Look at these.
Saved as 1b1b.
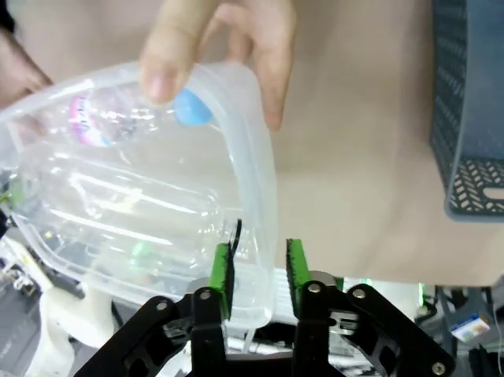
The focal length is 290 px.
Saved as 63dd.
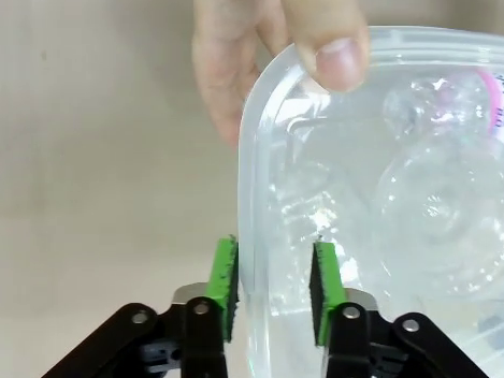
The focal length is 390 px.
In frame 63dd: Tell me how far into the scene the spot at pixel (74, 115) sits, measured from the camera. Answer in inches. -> 12.6 inches
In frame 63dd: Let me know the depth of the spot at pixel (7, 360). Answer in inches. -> 15.1 inches
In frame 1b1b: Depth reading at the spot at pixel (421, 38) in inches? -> 9.8 inches
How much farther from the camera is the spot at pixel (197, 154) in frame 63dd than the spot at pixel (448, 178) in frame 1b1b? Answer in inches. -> 5.0 inches
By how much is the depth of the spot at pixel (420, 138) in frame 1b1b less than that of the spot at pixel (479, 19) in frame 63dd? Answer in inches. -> 2.5 inches
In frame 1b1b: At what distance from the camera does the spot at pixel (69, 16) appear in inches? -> 13.2 inches
